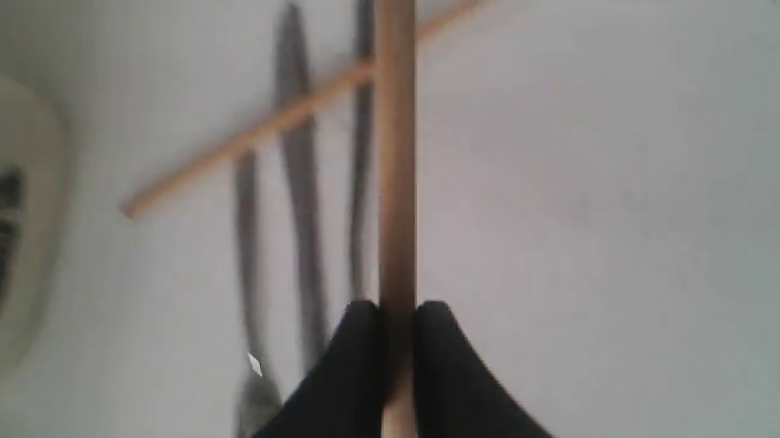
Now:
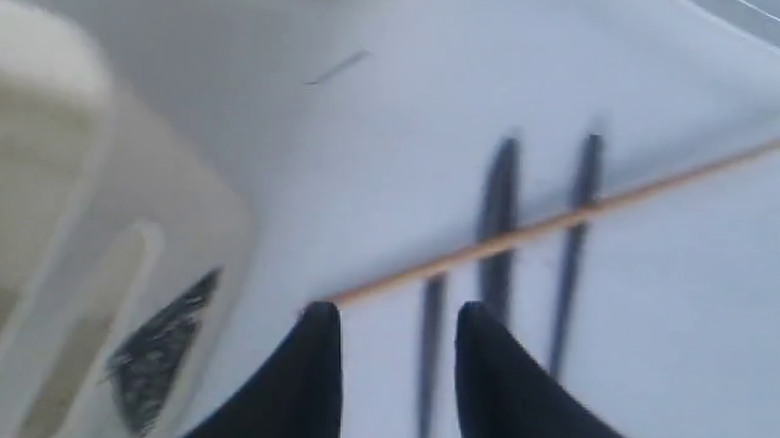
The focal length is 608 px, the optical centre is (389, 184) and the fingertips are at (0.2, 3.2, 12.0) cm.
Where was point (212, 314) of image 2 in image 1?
[28, 217]
